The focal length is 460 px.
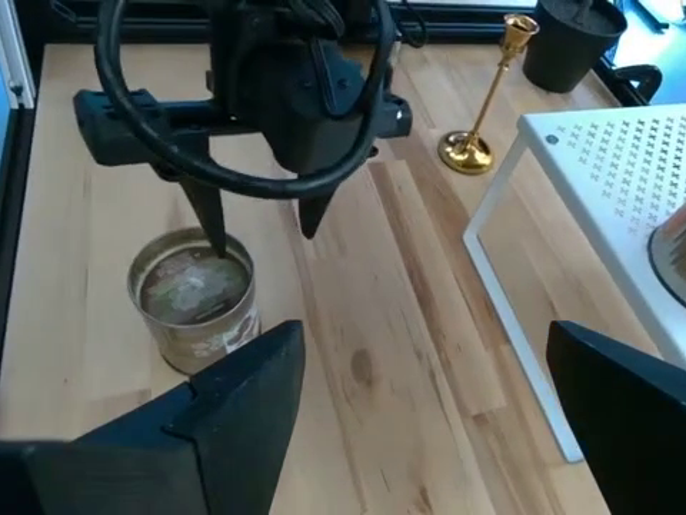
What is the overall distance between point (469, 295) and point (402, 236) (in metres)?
0.09

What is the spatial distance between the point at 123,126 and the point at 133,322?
20.9cm

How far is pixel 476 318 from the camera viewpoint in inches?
16.23

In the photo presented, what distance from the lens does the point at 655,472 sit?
2.61 inches

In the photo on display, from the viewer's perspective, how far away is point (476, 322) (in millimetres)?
409

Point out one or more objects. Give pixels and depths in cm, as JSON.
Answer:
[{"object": "tin", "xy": [197, 303], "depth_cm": 31.7}]

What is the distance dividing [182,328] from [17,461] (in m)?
0.27

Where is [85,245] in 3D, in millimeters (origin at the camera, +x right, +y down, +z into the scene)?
(-216, -10, 413)

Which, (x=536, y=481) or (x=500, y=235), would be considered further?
(x=500, y=235)

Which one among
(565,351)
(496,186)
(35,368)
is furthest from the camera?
(496,186)

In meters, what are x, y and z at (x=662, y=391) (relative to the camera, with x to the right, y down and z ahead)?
(0.048, 0.020, 0.065)

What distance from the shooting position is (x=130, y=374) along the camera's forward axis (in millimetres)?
357

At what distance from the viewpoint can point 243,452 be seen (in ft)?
0.24

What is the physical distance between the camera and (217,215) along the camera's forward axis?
0.912ft

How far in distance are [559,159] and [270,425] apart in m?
0.30

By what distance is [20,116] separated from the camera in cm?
48.7

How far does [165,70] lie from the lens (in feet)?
1.81

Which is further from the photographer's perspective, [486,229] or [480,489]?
[486,229]
